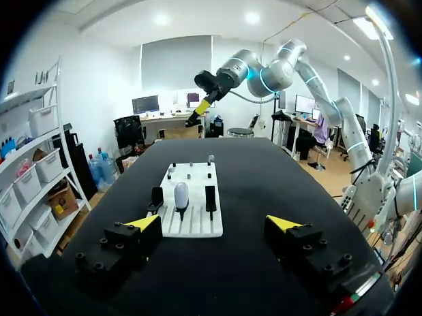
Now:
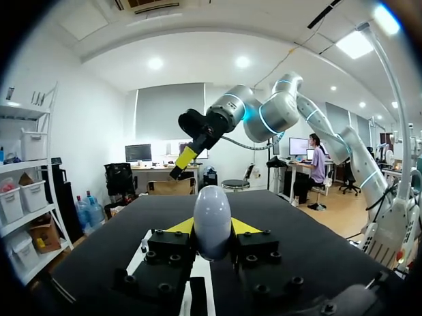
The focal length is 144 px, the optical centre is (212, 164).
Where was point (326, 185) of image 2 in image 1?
[328, 147]
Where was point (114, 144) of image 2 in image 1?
[120, 99]
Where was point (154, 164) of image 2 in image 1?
[162, 114]
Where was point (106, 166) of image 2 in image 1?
[115, 121]
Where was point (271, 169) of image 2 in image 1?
[276, 121]
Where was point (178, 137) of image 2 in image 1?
[186, 87]
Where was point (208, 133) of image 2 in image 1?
[218, 90]
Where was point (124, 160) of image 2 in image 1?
[132, 113]
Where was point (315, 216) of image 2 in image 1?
[314, 174]
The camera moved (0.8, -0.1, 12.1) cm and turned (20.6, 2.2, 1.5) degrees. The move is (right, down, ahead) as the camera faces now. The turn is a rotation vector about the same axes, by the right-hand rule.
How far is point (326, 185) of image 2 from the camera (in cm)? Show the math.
Match in image 1: (328, 147)
Lens distortion: too large to triangulate
Estimated depth ≈ 166.0 cm
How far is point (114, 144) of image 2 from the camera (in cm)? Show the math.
Match in image 1: (120, 99)
Lens distortion: too large to triangulate
Estimated depth ≈ 240.8 cm
